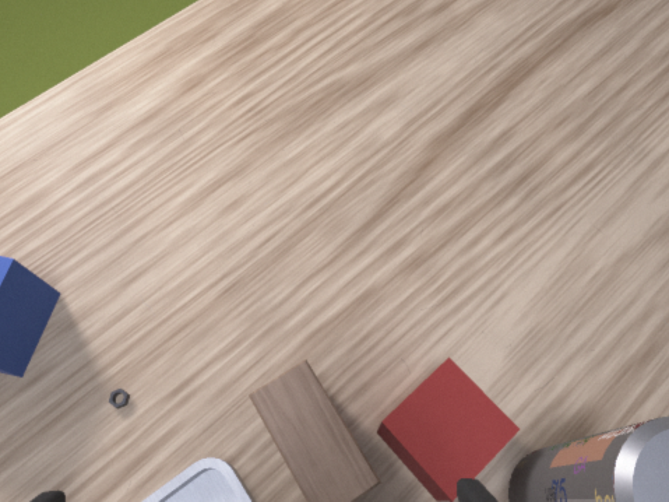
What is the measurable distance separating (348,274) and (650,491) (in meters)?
0.21

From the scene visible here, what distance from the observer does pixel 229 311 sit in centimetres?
34.0

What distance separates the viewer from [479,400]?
0.27m

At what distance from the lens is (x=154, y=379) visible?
32.3 cm

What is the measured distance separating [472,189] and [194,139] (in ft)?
0.67

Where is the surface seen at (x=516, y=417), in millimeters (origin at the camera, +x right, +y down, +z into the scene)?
(105, 96, 310)

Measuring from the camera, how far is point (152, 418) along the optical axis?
0.31 metres

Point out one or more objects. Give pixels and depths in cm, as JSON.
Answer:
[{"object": "can", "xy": [644, 467], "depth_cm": 17.5}, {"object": "cube", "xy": [446, 431], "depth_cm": 26.2}, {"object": "nut", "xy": [115, 395], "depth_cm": 31.6}, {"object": "block", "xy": [313, 438], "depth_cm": 27.0}]

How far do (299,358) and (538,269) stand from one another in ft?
0.54

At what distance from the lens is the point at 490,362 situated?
1.062 ft

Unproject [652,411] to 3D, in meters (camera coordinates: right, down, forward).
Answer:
(0.185, 0.093, 0.310)

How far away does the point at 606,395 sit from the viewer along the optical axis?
315 millimetres

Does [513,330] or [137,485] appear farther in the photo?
[513,330]

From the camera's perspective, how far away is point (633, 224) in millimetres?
361

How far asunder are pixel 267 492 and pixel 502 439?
130 mm

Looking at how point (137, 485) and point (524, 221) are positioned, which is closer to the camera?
point (137, 485)

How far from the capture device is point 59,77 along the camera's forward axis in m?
1.22

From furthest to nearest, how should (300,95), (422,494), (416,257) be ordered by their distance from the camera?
1. (300,95)
2. (416,257)
3. (422,494)
